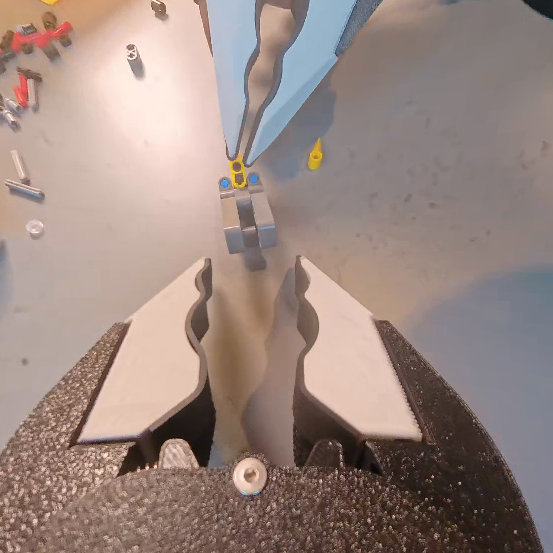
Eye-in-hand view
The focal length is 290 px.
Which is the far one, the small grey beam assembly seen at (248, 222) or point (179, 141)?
point (179, 141)
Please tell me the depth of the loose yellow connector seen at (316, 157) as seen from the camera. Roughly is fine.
~184 millimetres
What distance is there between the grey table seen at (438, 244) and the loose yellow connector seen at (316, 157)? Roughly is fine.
~87 millimetres
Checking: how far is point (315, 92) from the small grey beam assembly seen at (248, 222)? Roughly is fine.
~118 millimetres
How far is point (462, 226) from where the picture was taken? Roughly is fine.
~176 millimetres
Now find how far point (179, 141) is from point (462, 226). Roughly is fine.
~179 millimetres
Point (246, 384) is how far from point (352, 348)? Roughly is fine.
~75 millimetres
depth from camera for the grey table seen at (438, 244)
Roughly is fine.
~171 millimetres
